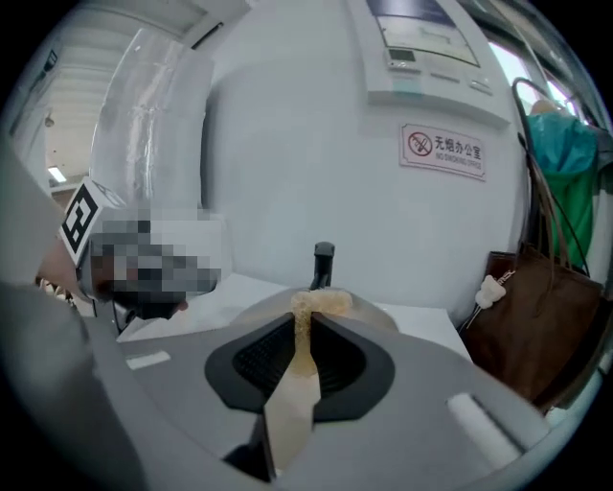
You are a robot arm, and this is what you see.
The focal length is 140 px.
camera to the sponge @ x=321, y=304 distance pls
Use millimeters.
That's 110mm.
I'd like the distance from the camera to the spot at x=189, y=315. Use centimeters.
29.7cm.
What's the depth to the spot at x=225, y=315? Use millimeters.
Around 321mm.
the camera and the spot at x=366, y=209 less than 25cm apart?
No.
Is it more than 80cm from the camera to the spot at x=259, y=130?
No.
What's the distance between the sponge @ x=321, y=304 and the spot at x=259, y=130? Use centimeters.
I'd say 52.7cm.
